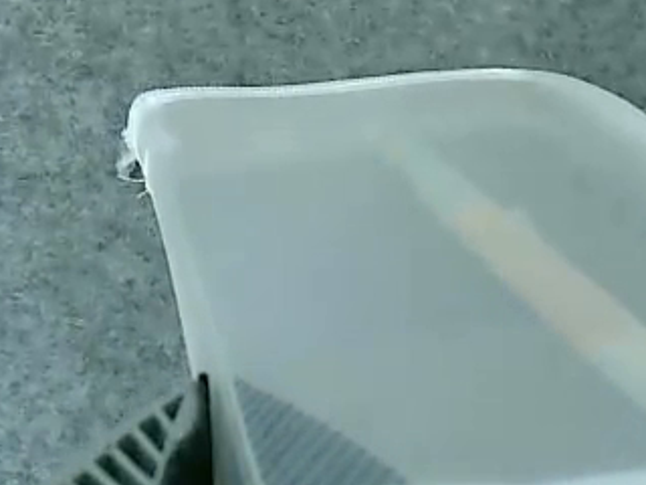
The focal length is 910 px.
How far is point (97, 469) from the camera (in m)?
0.087
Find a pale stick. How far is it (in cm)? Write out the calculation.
Location: (552, 296)
Edge pixels: (515, 294), (557, 250)
Size in pixels = sqrt((557 - 515)^2 + (294 - 250)^2) = 61 px
Real size ≈ 1.3 cm
Distance = focal length * real size / size in pixels = 910 * 1.3 / 61 = 19.4 cm
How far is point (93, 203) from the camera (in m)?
0.251
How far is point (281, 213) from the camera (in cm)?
18.5
